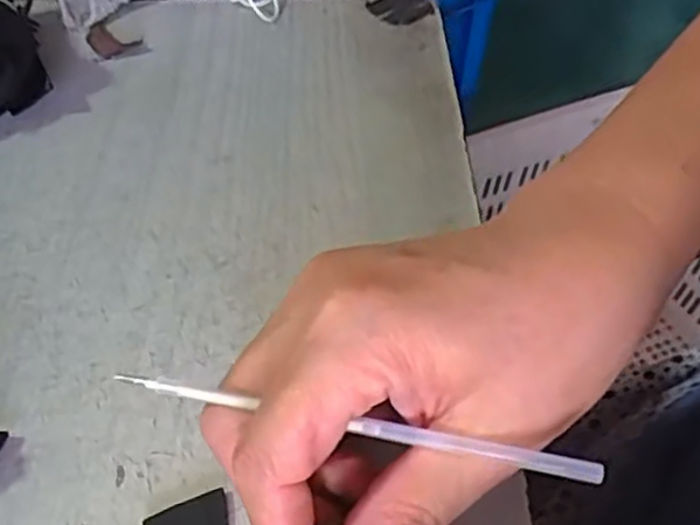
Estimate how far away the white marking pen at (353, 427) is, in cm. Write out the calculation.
Opposite edges: (113, 377), (603, 476)
Actual span across the line of sight ≈ 12.9 cm
Apparent span = √((603 − 113)² + (476 − 377)²) = 500 px
Focal length ≈ 780 px
Depth = focal length × actual span / apparent span = 780 × 12.9 / 500 = 20.1 cm
